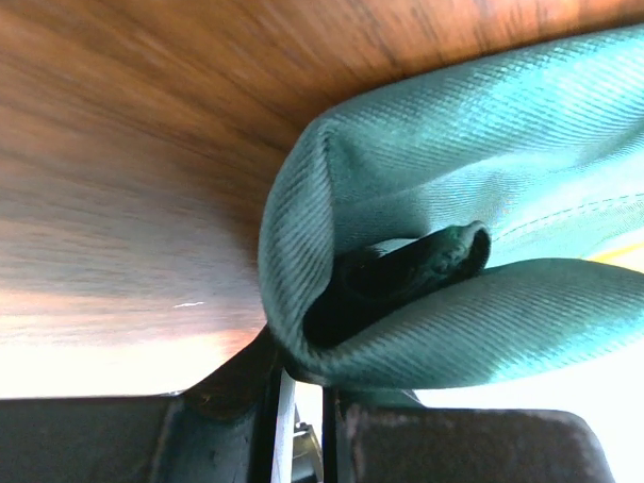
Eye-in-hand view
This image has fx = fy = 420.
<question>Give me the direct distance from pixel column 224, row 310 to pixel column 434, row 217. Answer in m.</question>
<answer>Pixel column 224, row 310 and pixel column 434, row 217 sit about 0.074 m from each other.</answer>
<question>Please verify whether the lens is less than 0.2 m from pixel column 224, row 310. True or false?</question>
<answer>true</answer>
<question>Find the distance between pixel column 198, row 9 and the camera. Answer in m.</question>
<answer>The depth of pixel column 198, row 9 is 0.033 m.</answer>
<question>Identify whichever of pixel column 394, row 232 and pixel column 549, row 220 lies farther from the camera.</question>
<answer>As for pixel column 394, row 232 and pixel column 549, row 220, the farther away is pixel column 549, row 220.</answer>
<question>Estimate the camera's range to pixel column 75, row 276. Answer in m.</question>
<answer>Pixel column 75, row 276 lies at roughly 0.075 m from the camera.</answer>
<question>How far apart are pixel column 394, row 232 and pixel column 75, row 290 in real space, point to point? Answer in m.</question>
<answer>The 3D distance between pixel column 394, row 232 and pixel column 75, row 290 comes to 0.066 m.</answer>
